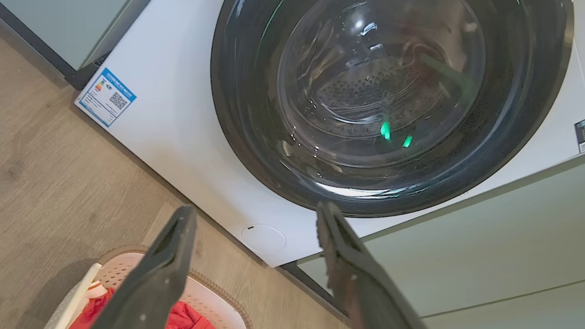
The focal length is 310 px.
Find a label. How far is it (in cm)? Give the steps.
Position in the image: (108, 98)
Opposite edges: (92, 85), (121, 112)
Apparent size = √((121 − 92)² + (112 − 85)²) = 40 px
True size ≈ 6.8 cm
Distance from the camera = focal length × true size / apparent size = 310 × 6.8 / 40 = 52.7 cm
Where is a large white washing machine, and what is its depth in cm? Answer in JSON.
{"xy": [369, 84], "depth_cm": 47.0}
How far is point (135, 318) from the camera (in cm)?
6.9
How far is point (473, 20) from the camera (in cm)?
37.3
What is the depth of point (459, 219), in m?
0.63
